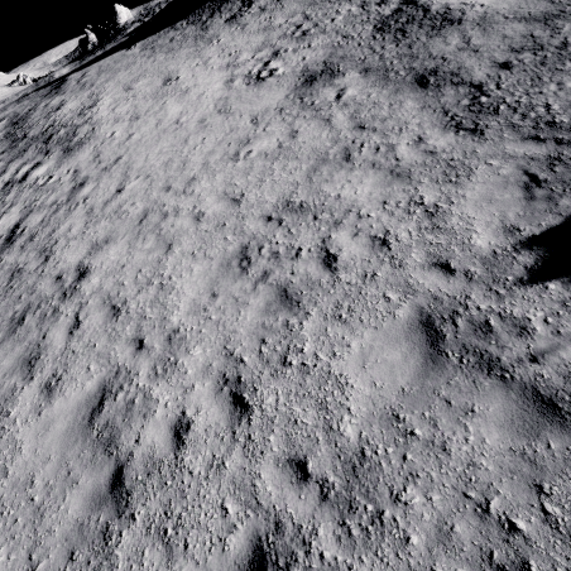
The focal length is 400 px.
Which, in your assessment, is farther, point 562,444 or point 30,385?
point 30,385

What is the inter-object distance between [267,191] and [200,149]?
4.22 meters

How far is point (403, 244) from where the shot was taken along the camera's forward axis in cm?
790

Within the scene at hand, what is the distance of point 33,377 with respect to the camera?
7.90 metres

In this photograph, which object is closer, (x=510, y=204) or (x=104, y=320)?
(x=510, y=204)

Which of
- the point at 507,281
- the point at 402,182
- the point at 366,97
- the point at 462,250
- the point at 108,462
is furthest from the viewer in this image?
the point at 366,97

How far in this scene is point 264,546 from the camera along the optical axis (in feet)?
16.0

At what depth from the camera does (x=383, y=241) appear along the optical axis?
26.5ft

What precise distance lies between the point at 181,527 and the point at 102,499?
142 centimetres

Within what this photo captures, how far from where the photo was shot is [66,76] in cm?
3101

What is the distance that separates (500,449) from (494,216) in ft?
14.5

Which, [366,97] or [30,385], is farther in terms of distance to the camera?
[366,97]

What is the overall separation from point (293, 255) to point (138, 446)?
462cm

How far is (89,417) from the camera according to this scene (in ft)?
22.6

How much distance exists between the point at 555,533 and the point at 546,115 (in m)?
8.62

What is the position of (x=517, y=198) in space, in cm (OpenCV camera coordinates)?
(423, -161, 799)

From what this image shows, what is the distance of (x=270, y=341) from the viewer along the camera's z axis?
23.2 ft

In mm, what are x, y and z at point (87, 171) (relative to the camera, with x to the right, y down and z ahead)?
(-7579, -4362, 14615)

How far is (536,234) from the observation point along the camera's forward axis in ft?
23.8

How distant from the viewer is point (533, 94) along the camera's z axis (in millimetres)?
10245

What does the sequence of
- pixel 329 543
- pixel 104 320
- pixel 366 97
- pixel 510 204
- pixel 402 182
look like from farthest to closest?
pixel 366 97
pixel 402 182
pixel 104 320
pixel 510 204
pixel 329 543

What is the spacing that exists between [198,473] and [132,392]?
2169 mm

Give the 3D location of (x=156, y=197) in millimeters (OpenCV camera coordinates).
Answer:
(-3944, -2648, 11781)
